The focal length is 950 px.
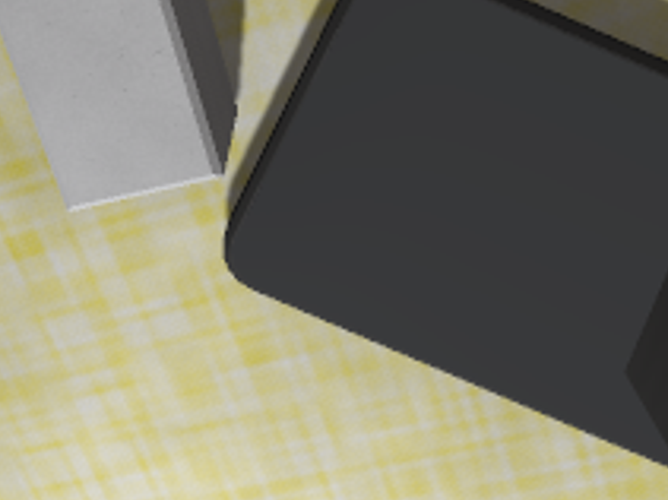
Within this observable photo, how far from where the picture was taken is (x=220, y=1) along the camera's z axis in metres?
0.177

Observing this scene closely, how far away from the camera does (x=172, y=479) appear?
231 mm

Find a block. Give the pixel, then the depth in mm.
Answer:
[109, 33], 143 mm

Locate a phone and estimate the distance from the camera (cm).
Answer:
[552, 194], 18.8 cm

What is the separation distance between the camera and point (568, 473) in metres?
0.229

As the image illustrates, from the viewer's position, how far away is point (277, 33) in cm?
18.0
